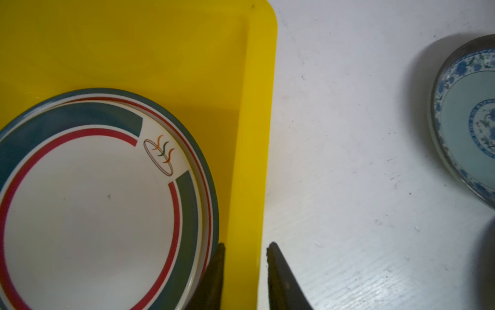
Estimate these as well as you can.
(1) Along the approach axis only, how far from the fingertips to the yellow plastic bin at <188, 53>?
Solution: 73 millimeters
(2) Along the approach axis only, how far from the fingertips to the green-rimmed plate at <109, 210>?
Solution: 45 millimeters
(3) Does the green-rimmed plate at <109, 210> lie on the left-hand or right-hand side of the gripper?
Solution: left
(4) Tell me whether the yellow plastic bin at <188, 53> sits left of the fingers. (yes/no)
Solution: yes
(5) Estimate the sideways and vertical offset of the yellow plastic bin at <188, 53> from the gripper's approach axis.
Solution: 40 millimeters left, 90 millimeters up
